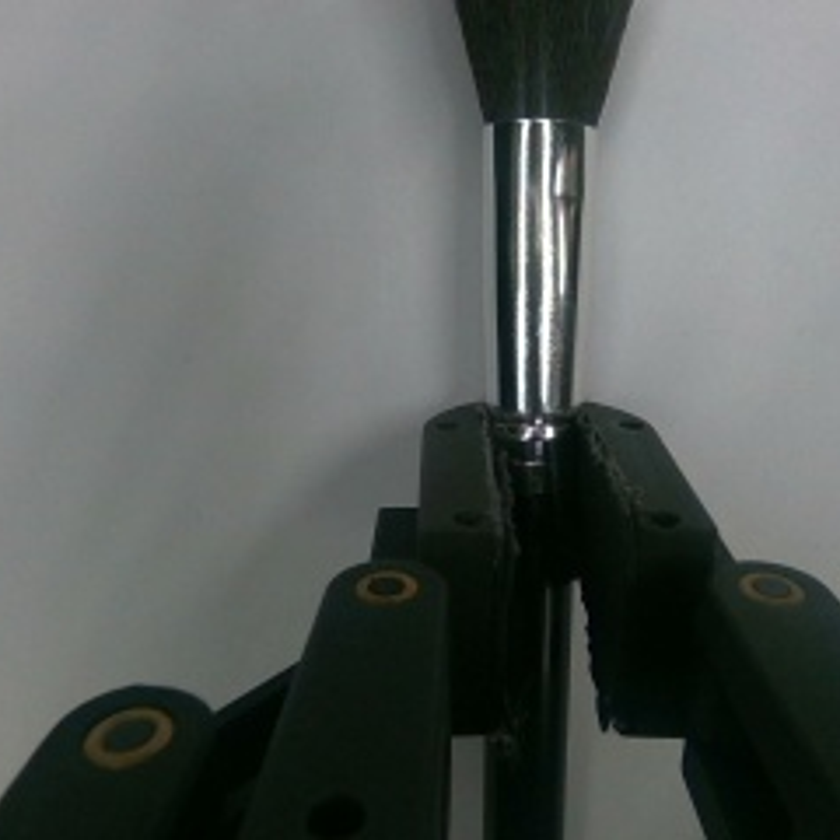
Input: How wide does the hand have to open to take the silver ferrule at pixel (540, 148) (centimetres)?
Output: roughly 1.0 centimetres
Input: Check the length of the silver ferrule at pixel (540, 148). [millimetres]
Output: roughly 34 millimetres
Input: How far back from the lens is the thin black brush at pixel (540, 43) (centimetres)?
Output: roughly 8.0 centimetres
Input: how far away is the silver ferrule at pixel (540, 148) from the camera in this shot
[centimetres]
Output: roughly 8.0 centimetres
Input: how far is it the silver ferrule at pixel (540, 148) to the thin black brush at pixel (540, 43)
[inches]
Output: roughly 0.4 inches
